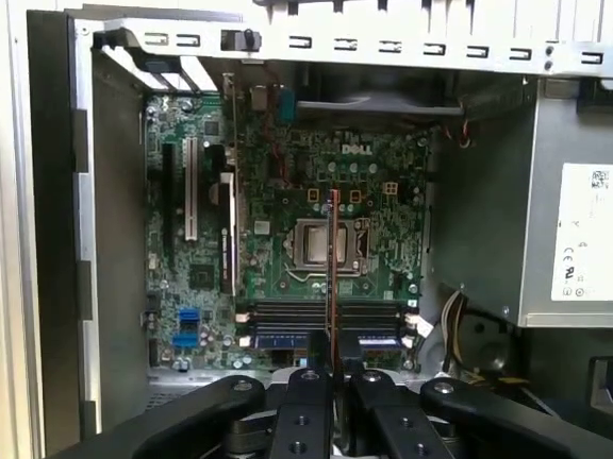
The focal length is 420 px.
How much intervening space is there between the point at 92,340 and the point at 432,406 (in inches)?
7.34

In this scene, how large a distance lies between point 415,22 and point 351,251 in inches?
8.22

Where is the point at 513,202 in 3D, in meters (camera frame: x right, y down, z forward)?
(0.124, -0.016, 0.253)

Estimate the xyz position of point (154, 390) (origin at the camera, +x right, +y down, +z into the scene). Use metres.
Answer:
(-0.139, 0.148, 0.380)

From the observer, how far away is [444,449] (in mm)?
80

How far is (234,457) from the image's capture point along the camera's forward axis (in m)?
0.10

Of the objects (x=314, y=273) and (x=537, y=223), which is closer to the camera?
(x=537, y=223)

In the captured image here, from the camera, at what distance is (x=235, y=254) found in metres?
0.30

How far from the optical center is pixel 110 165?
0.29m

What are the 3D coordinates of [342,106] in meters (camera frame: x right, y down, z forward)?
(0.019, -0.065, 0.225)

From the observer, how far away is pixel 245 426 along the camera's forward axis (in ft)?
0.34

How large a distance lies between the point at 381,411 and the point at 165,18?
0.22 meters

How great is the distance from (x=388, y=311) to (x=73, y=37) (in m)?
0.31

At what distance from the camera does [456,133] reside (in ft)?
1.06

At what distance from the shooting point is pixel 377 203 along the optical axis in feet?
1.23

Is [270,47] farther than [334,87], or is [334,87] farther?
[334,87]

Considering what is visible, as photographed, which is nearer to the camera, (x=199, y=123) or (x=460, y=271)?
(x=460, y=271)

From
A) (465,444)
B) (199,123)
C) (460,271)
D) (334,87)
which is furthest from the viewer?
(199,123)

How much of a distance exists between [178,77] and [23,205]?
0.613 feet

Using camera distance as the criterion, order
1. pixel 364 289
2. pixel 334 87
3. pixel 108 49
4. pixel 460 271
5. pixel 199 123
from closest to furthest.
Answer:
pixel 334 87 < pixel 108 49 < pixel 460 271 < pixel 199 123 < pixel 364 289

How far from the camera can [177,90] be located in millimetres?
353

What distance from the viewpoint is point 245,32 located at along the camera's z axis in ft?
0.66

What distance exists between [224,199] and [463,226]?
180mm
